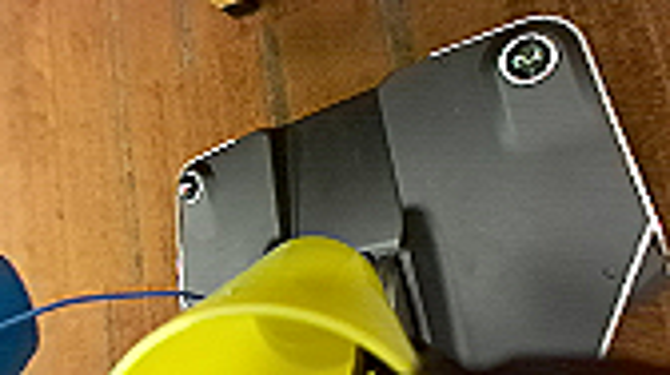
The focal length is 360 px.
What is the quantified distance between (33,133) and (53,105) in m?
0.19

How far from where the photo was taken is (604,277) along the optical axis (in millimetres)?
344

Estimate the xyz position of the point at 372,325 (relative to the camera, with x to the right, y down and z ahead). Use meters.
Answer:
(0.011, 0.037, 0.098)

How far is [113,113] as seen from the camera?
118.4 cm

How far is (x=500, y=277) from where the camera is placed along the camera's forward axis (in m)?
0.39

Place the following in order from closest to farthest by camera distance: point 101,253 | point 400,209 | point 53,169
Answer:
point 400,209 → point 101,253 → point 53,169

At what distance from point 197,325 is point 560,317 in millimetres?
372

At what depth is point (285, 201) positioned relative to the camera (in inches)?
21.93

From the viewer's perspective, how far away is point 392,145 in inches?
17.96

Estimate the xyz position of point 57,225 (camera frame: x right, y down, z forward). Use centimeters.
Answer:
(-104.7, 14.5, 136.7)

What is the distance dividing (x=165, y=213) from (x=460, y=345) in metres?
0.92

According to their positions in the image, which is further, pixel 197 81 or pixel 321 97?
pixel 197 81

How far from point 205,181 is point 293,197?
164 millimetres

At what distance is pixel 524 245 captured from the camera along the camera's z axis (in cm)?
38.0

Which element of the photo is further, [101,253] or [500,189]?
[101,253]

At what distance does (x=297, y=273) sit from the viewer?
0.13 m

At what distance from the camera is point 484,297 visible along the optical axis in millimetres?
386

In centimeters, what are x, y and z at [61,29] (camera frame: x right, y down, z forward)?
(-103.6, -60.0, 137.1)

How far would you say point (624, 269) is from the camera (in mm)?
335

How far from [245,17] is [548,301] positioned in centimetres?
93.7

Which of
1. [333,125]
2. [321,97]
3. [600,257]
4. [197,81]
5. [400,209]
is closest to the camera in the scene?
[600,257]

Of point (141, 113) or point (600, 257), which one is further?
point (141, 113)

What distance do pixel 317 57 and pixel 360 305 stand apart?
2.671ft
